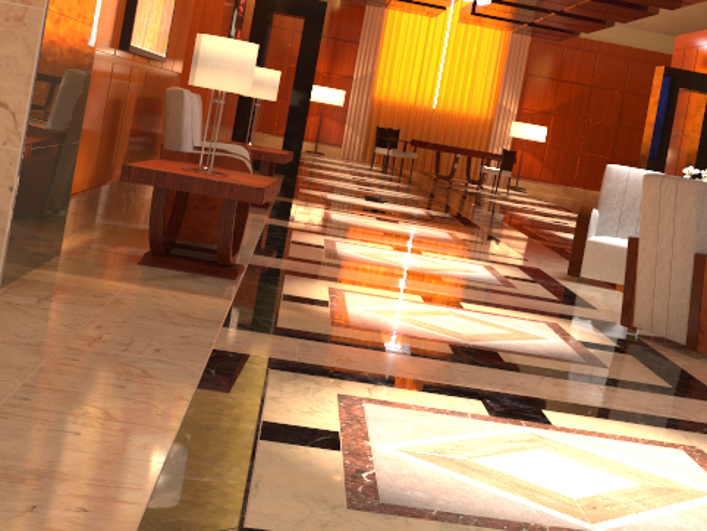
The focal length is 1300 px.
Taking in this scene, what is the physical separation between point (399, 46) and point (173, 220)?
73.9ft

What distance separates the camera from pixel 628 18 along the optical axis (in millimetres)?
20059

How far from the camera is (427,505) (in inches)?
137

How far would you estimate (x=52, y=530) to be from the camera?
9.48 ft

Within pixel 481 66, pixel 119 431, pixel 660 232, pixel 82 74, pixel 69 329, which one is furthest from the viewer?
pixel 481 66

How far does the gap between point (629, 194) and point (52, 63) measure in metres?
5.80

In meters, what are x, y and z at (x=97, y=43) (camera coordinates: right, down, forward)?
(-1.39, -1.22, 7.20)

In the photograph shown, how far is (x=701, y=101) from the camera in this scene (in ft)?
61.1

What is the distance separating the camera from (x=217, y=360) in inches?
194

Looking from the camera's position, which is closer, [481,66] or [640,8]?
[640,8]

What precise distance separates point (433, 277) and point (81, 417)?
513 cm

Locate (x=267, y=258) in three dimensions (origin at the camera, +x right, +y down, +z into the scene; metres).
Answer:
(-0.53, -0.05, 8.31)

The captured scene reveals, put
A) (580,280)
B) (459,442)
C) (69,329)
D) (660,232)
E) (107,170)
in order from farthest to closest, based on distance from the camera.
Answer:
(580,280) > (107,170) > (660,232) > (69,329) > (459,442)

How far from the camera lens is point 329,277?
7.87m

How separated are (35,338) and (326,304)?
7.23ft

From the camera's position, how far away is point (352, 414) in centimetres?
440

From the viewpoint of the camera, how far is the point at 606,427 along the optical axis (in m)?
4.84

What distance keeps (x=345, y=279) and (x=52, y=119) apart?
2398mm

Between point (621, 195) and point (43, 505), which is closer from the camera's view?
point (43, 505)

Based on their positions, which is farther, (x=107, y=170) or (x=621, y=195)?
(x=621, y=195)

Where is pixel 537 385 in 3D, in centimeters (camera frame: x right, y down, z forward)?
(78, 50, 547)

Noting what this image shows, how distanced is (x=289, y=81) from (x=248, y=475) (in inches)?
1047

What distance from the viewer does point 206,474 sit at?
3.46 meters
